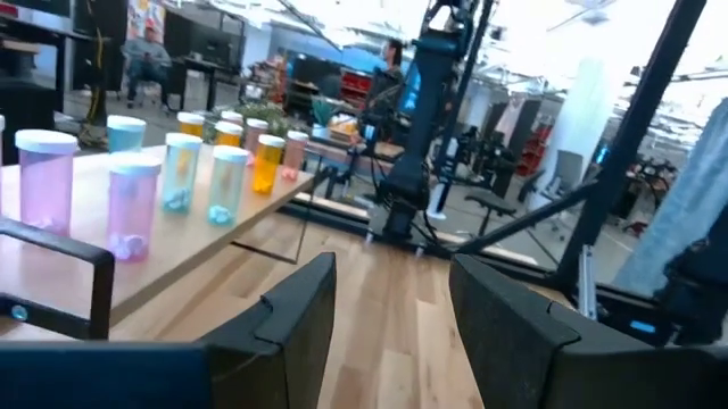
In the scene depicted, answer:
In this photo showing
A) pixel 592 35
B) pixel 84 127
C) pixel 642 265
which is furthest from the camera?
pixel 592 35

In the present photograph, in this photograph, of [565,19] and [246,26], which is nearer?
[565,19]

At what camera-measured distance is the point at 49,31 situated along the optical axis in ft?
10.20

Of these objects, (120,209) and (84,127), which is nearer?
(120,209)

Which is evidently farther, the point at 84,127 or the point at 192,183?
the point at 84,127

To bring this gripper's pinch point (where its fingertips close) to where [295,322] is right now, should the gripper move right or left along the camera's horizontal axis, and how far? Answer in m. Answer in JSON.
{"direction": "left", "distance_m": 0.023}

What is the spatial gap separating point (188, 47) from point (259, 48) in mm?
918

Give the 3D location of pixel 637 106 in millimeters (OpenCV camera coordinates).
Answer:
(471, -176, 633)

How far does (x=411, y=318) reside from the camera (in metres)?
0.52

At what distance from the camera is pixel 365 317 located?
0.49 meters

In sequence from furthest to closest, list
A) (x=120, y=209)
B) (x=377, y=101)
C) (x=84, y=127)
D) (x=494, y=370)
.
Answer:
(x=84, y=127)
(x=377, y=101)
(x=120, y=209)
(x=494, y=370)

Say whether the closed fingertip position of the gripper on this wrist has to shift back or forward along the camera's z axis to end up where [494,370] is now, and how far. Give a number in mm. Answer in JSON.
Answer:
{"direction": "back", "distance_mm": 28}

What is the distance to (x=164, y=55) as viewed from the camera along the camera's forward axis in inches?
181.75

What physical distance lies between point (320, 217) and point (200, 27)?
4896mm

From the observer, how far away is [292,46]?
459.5cm

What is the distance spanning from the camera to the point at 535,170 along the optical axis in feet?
15.34

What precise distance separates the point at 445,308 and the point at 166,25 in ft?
17.87

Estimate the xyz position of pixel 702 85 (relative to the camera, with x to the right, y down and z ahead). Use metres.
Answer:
(3.567, -1.292, 3.870)

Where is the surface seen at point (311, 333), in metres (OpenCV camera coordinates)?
(-0.011, 0.025, 0.072)

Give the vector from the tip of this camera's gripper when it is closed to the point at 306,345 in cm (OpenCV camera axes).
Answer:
(-2.1, 0.7, -4.1)

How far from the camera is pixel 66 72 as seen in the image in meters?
3.35

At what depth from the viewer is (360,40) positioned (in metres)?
4.39

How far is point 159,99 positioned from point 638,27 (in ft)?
18.75

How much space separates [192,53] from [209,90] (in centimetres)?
47.1

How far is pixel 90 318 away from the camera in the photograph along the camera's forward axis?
0.17 m

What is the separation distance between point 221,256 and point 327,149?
127.3 cm

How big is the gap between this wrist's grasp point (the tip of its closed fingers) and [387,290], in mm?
483
